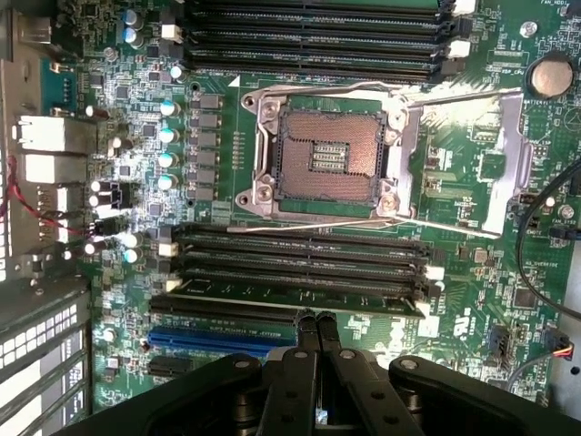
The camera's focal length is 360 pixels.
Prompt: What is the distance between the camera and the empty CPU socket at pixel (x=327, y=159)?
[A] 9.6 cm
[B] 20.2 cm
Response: B

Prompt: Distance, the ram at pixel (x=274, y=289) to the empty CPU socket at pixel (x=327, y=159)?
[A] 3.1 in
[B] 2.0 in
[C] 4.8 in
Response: A

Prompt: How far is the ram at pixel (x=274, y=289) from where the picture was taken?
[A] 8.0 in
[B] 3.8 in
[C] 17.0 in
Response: A

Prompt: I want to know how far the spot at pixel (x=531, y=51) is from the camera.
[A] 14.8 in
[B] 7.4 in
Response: B

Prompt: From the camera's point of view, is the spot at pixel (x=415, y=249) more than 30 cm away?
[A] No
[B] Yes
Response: A

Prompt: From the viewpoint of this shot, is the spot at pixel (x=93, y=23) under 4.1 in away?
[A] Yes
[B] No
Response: B

